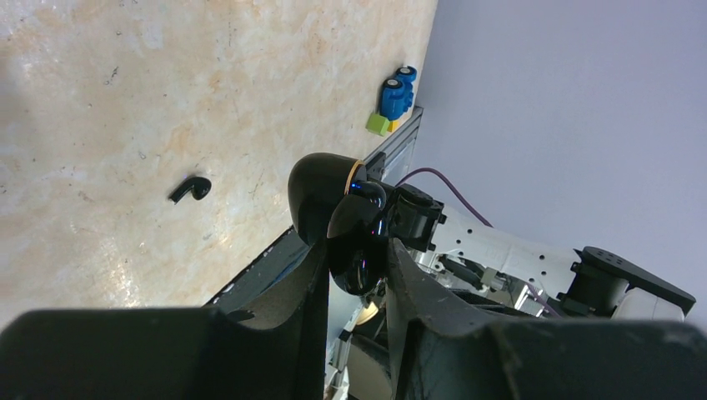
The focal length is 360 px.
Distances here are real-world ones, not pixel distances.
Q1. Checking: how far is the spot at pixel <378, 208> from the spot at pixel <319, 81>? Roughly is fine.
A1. 27 centimeters.

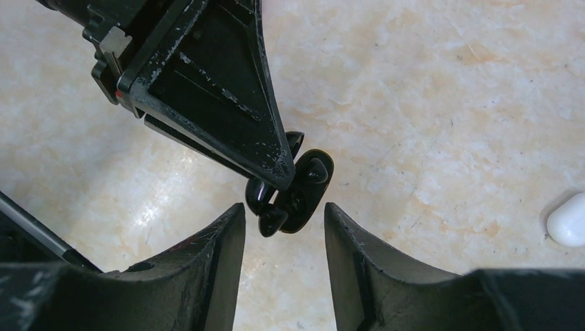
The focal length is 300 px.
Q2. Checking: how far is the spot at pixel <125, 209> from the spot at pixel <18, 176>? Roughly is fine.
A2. 14 centimeters.

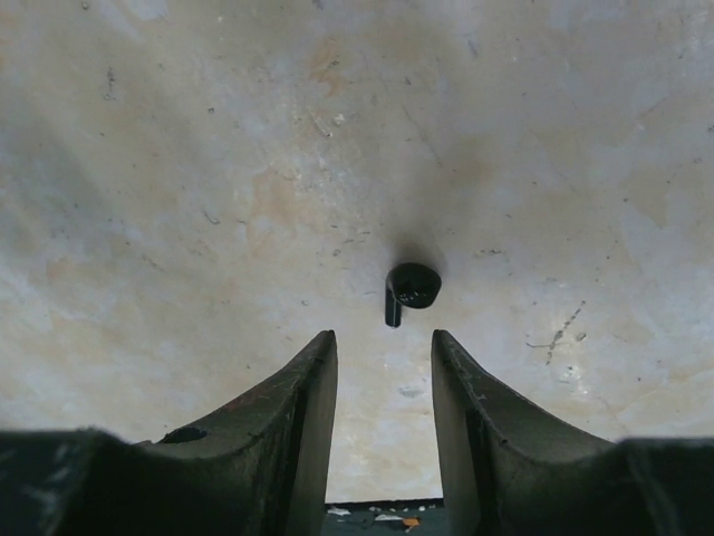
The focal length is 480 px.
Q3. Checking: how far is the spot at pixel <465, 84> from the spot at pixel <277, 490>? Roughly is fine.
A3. 11 centimeters.

